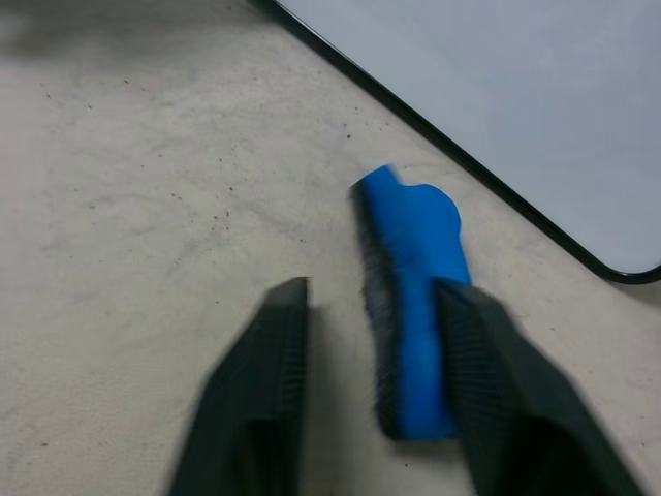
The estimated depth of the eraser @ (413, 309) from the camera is 92 mm.
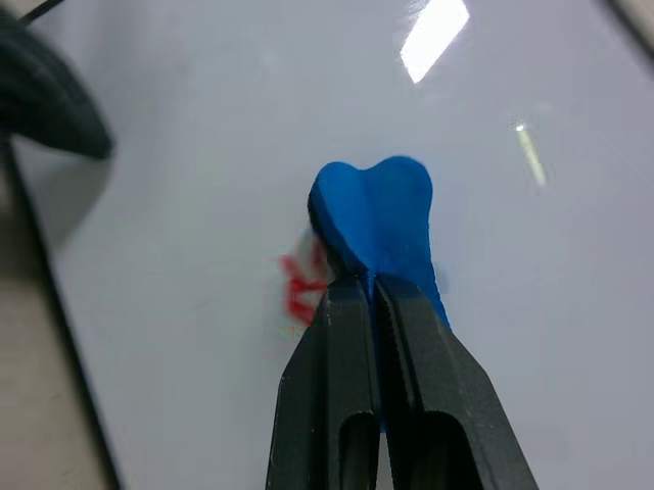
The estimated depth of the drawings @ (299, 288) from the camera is 130 mm.
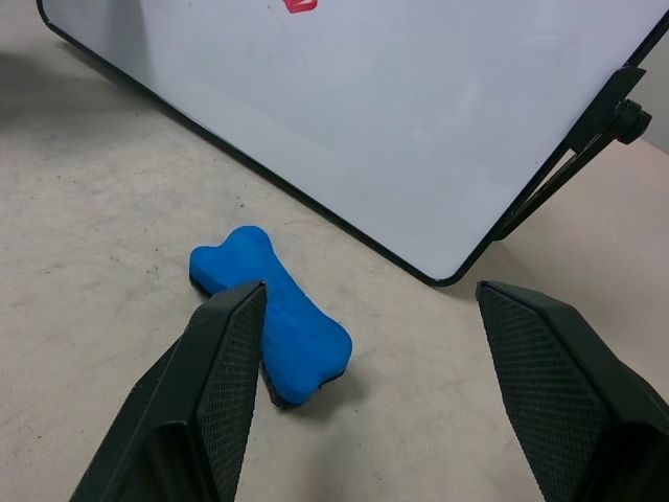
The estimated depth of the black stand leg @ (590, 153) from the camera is 173 mm.
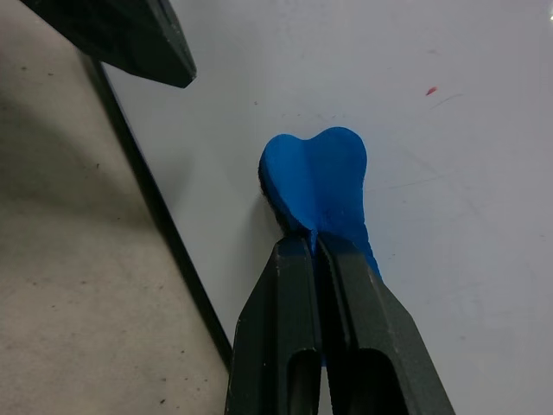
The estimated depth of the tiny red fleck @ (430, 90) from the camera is 117 mm.
